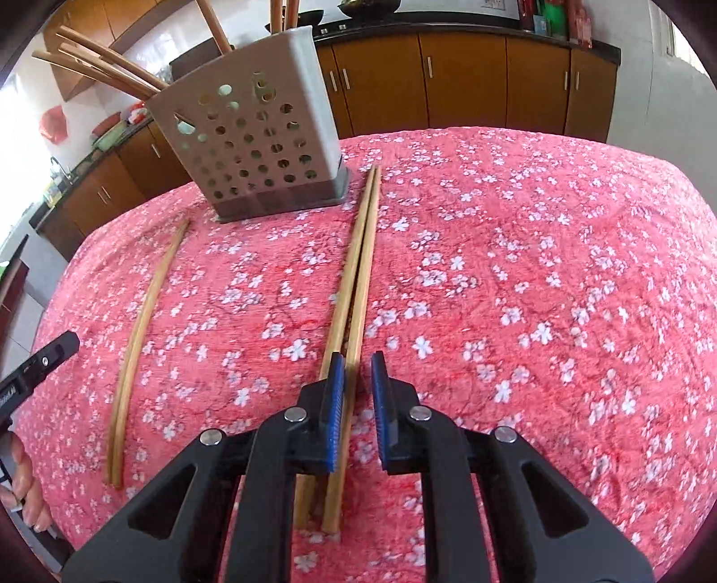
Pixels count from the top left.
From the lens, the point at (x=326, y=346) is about 144 mm away.
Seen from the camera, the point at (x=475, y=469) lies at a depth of 59 mm.
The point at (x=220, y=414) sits 129 mm from the camera.
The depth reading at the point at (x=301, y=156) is 186 mm.
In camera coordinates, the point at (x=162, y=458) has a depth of 114 mm.
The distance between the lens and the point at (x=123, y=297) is 213 mm.
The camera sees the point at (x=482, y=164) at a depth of 221 mm.
